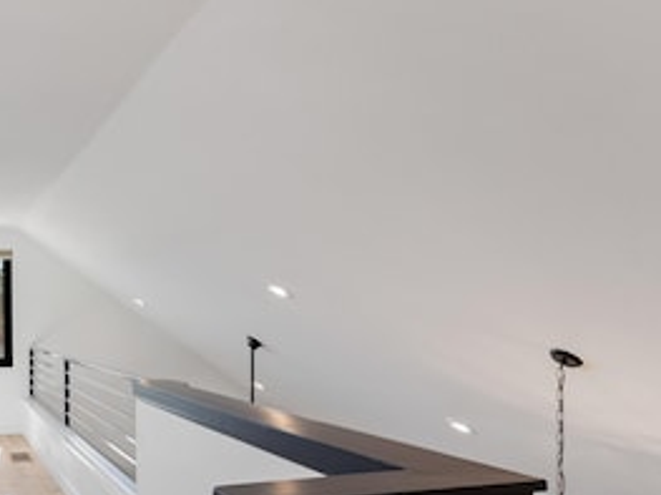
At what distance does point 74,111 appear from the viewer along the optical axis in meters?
3.30

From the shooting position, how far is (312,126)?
7.80 feet

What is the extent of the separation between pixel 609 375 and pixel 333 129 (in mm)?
1170

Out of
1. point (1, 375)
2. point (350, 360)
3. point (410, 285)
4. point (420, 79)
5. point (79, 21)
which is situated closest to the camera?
point (420, 79)

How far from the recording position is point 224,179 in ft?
10.1

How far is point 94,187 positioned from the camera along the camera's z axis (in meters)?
4.36

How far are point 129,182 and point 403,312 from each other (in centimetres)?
157

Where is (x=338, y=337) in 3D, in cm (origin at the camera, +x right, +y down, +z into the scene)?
(2, 45, 393)

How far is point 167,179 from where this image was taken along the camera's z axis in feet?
11.5

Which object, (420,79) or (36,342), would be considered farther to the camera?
(36,342)

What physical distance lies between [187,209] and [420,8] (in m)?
2.08

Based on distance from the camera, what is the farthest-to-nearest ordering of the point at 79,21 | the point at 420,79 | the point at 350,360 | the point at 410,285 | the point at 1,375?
the point at 1,375 > the point at 350,360 > the point at 410,285 > the point at 79,21 > the point at 420,79

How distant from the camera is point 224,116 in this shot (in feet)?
8.81

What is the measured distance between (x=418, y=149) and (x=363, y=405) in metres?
2.91

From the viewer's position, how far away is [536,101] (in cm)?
180

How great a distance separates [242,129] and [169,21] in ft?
1.47

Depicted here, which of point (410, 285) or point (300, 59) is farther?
point (410, 285)

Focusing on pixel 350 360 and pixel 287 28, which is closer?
pixel 287 28

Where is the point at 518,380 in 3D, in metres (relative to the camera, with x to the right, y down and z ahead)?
(0.67, 0.51, 3.12)

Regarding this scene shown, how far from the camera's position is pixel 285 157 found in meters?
2.63

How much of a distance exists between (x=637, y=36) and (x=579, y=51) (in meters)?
0.11

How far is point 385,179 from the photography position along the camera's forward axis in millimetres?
2390

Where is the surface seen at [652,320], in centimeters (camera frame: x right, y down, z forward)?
(79, 20, 225)
